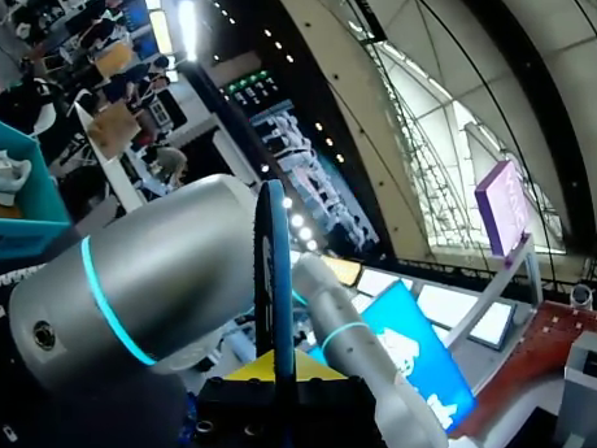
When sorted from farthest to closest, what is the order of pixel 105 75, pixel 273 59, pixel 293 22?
pixel 273 59 > pixel 293 22 > pixel 105 75

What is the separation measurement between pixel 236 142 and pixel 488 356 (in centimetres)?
648.0

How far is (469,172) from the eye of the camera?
5030mm

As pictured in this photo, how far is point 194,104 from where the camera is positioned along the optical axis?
6.03 meters

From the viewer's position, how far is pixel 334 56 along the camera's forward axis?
18.425ft

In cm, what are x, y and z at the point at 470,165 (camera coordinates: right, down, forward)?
(364.2, -130.3, 492.9)

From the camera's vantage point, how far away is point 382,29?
467.4 centimetres

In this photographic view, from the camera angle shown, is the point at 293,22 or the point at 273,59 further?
the point at 273,59

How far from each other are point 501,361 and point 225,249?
2.79 m

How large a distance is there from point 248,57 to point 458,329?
753.2 centimetres

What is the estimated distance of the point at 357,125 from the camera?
6.29 meters

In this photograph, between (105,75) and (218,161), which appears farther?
(218,161)

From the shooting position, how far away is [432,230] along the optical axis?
611.3 centimetres

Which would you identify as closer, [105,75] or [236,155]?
[105,75]

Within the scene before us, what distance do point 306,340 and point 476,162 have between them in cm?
479.8

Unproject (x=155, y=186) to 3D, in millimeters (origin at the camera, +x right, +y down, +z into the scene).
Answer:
(-1850, -518, 3205)

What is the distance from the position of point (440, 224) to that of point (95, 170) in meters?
6.46

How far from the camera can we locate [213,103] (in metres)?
6.25

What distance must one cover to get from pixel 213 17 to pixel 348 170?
18.294 ft

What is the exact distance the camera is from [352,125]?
6.32 meters

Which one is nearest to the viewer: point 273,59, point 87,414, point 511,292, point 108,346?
point 108,346

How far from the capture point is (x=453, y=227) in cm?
554.6

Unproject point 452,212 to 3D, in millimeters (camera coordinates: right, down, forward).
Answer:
(3409, -313, 5424)
